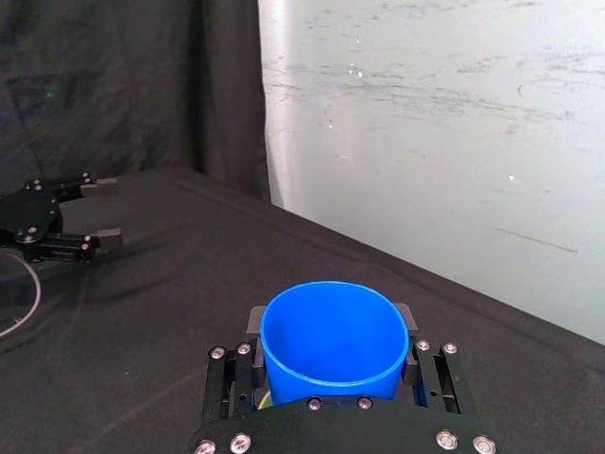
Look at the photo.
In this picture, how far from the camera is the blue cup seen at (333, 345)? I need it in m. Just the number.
0.192
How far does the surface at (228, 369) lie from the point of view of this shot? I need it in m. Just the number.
0.154
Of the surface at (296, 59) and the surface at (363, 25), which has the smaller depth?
surface at (363, 25)
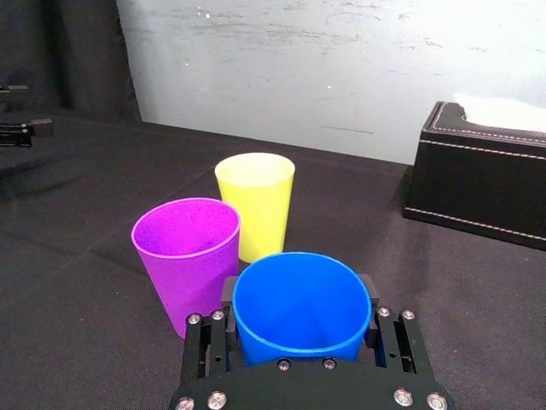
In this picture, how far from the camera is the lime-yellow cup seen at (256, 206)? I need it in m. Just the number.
0.251
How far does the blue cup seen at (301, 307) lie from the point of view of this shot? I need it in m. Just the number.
0.192
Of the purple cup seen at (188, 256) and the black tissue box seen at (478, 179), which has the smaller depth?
purple cup
